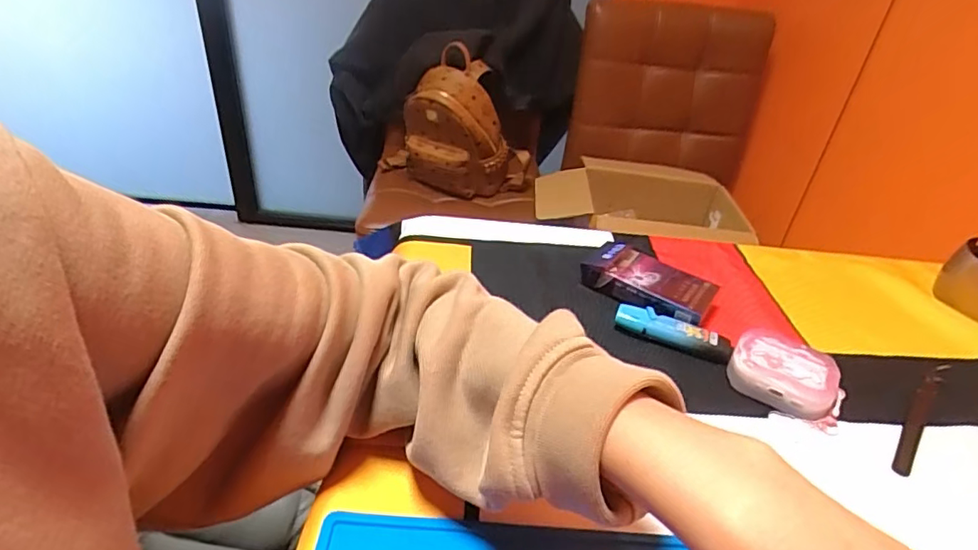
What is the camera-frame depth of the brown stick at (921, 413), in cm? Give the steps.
Edges: (937, 365), (897, 474)
Physical size parallel to the image plane ≈ 7.9 cm
Size in the image = sqrt((937 - 897)^2 + (474 - 365)^2) = 116 px
Focal length ≈ 550 px
Depth = focal length * physical size / size in the image = 550 * 7.9 / 116 = 37.5 cm
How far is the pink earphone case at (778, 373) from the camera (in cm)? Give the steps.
Edges: (732, 352), (842, 400)
Physical size parallel to the image plane ≈ 8.2 cm
Size in the image = sqrt((842 - 732)^2 + (400 - 352)^2) = 120 px
Depth = focal length * physical size / size in the image = 550 * 8.2 / 120 = 37.6 cm
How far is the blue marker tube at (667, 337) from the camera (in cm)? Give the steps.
Edges: (616, 312), (732, 353)
Physical size parallel to the image plane ≈ 9.2 cm
Size in the image = sqrt((732 - 616)^2 + (353 - 312)^2) = 123 px
Depth = focal length * physical size / size in the image = 550 * 9.2 / 123 = 41.1 cm
